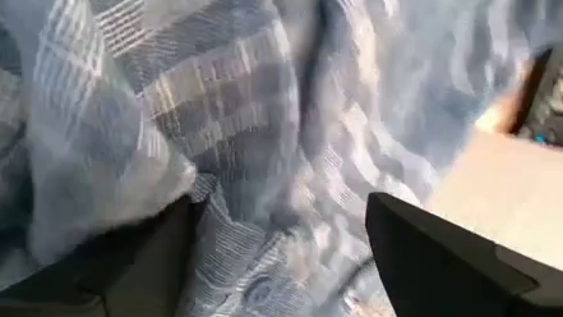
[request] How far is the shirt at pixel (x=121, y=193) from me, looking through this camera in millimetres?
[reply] 72 millimetres
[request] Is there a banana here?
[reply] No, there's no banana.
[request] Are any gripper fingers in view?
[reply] Yes, dark gripper fingers show at the bottom of the photo.
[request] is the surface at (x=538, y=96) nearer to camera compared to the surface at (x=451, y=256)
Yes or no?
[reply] No
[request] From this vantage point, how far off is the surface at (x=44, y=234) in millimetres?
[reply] 70 millimetres
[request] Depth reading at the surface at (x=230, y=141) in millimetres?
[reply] 94 millimetres
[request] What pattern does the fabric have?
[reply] It has a plaid pattern of pale stripes on blue-grey.
